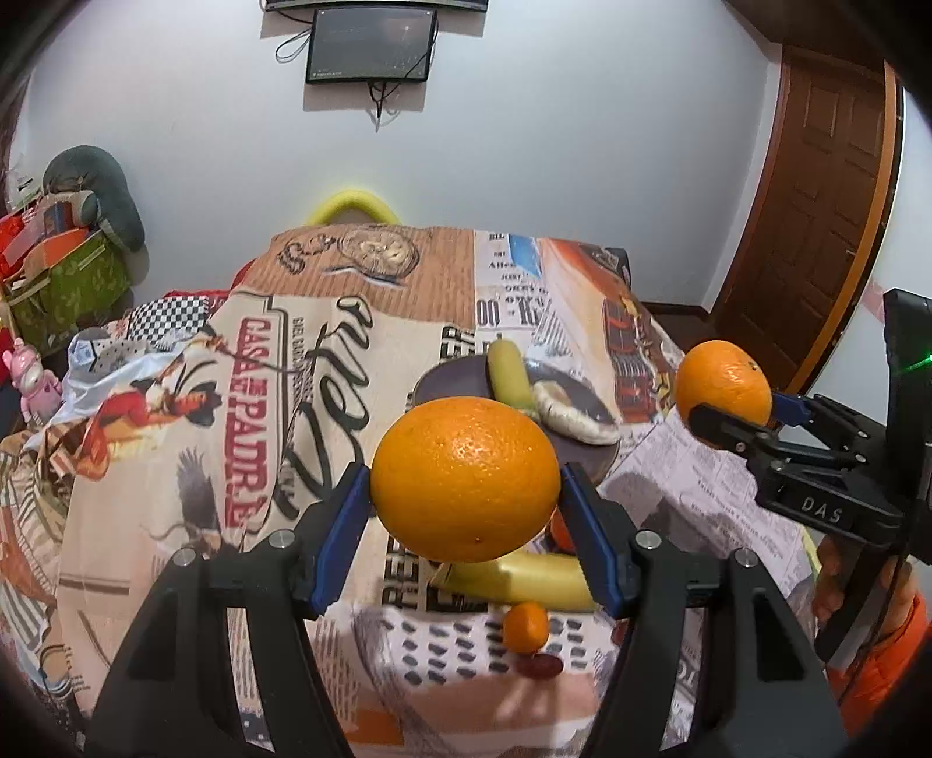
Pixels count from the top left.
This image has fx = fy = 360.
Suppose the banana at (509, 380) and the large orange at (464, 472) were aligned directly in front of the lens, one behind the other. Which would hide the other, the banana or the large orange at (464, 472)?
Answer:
the large orange
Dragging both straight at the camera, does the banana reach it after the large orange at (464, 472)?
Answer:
yes
